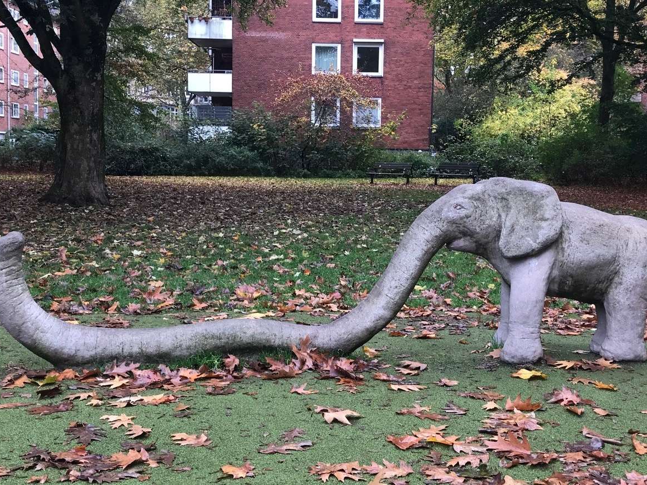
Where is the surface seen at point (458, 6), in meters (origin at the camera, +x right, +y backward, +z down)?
(4.87, -27.30, -8.54)

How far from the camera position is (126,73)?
2784 centimetres

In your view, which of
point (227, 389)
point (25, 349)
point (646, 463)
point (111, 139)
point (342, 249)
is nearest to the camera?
point (646, 463)

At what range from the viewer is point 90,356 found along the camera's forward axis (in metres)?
5.45

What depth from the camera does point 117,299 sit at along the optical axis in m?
8.83

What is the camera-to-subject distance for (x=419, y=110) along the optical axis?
40484 millimetres

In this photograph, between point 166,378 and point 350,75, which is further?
point 350,75

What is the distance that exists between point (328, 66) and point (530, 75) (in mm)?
11440

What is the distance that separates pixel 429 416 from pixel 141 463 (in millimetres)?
1711

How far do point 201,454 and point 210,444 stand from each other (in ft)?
0.44

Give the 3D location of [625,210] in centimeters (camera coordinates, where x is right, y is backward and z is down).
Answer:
(768, -1918, -80)

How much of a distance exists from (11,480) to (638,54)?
29586mm

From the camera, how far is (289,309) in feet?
27.8

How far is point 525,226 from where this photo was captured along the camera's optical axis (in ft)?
17.9

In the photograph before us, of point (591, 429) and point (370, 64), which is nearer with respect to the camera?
point (591, 429)

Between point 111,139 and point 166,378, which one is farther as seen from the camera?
point 111,139

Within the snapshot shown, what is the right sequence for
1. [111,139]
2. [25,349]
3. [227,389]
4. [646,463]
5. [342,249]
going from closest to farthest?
[646,463] → [227,389] → [25,349] → [342,249] → [111,139]

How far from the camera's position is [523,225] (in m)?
5.48

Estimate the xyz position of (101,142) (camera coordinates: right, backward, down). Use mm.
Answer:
(-5284, -18036, -2372)

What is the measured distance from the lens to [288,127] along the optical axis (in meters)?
34.4

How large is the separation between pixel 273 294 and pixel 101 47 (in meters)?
10.7

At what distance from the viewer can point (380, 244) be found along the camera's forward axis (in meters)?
13.3

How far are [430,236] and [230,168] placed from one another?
28.4m
